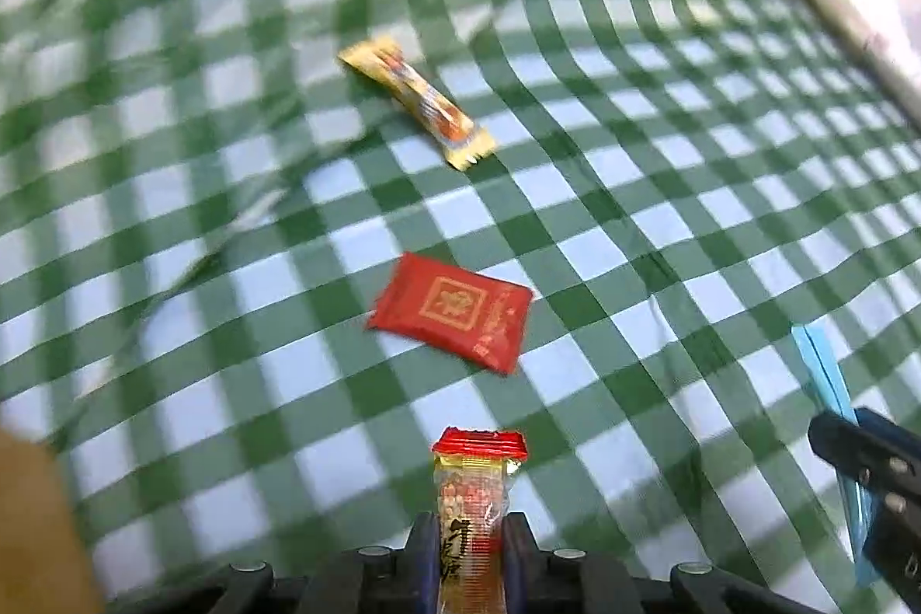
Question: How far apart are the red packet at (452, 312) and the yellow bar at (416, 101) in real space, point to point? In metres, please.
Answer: 0.150 metres

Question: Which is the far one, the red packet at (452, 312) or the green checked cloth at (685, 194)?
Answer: The green checked cloth

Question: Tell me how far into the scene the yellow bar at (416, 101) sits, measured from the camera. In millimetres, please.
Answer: 335 millimetres

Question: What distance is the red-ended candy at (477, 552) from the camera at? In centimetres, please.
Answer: 14.3 centimetres

